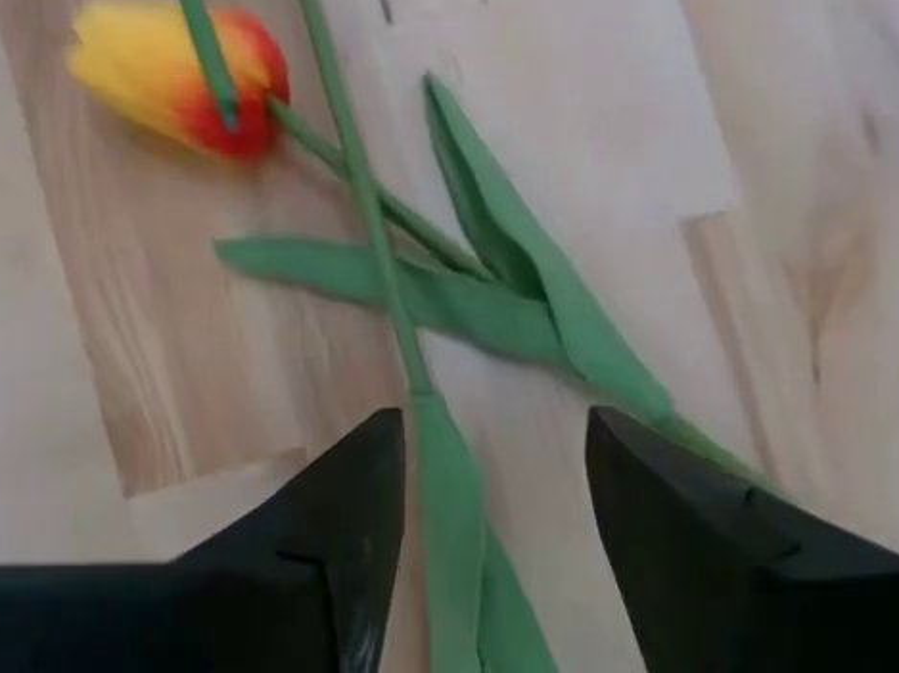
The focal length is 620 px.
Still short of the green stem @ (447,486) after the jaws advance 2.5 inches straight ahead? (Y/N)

N

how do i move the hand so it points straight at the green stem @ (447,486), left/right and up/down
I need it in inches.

Left: 0.3 inches / down: 1.3 inches

